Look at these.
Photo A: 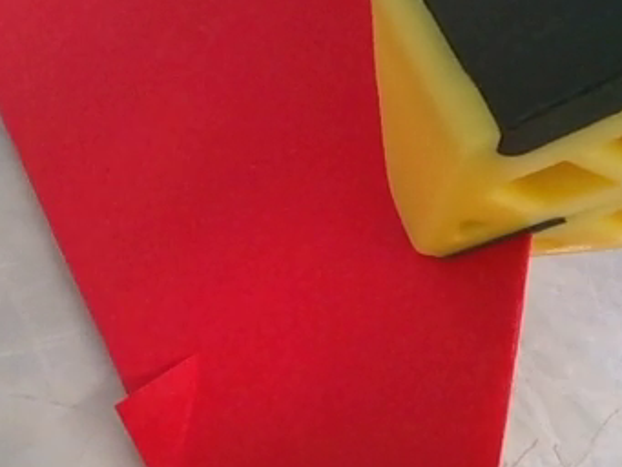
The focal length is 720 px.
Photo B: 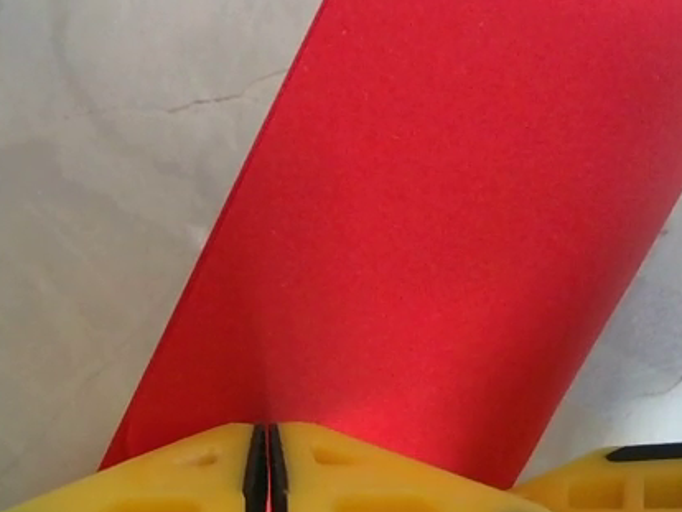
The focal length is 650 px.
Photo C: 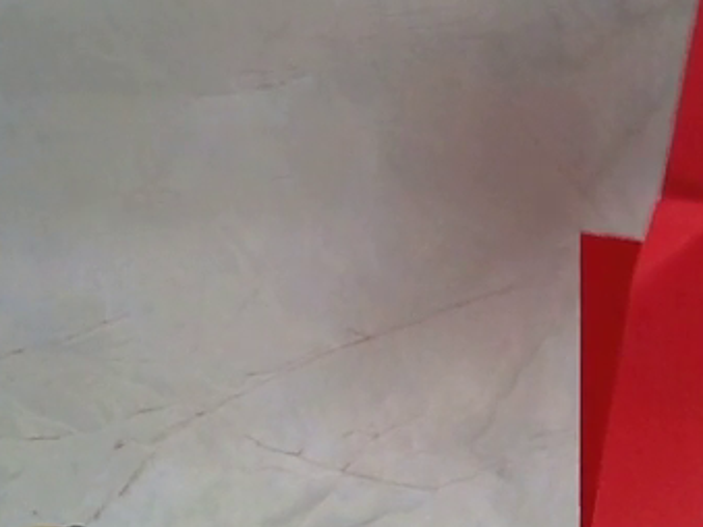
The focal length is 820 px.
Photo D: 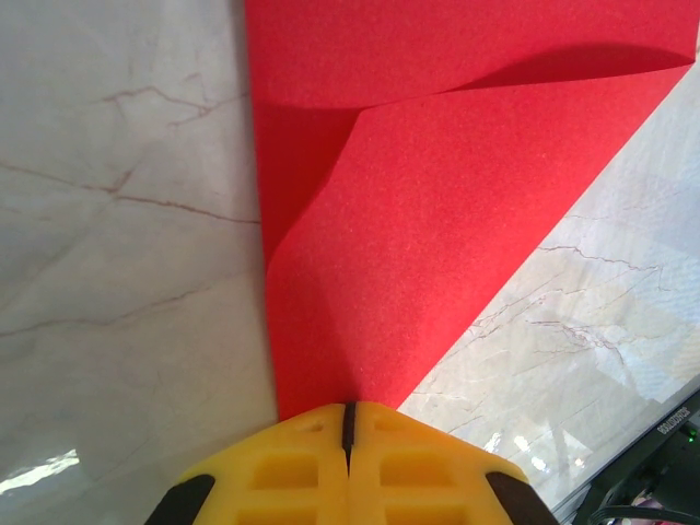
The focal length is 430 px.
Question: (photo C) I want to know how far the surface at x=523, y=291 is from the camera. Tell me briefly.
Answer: 26.5 cm.

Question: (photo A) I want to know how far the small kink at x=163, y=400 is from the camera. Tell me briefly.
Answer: Roughly 12.6 cm from the viewpoint.

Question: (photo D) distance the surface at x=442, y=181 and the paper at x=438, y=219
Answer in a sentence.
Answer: It's about 0.7 cm.

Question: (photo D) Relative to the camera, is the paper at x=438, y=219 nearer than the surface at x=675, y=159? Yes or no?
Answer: yes

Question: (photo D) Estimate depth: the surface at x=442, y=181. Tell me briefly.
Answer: Close to 7.5 cm.

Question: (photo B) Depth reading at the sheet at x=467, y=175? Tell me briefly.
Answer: 10.2 cm.

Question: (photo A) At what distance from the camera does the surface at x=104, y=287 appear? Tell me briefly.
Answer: 13.7 cm from the camera.

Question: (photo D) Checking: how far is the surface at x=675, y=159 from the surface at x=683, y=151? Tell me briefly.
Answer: Close to 0.4 cm.

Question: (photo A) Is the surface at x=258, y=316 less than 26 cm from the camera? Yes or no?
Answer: yes

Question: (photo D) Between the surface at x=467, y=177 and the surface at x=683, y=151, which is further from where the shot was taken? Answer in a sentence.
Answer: The surface at x=683, y=151 is farther.

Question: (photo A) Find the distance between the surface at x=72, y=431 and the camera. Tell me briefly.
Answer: 12.6 cm or so.

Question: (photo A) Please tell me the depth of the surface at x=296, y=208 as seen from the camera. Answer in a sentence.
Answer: It's roughly 12.7 cm from the lens.

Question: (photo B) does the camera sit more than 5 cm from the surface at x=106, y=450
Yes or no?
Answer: yes

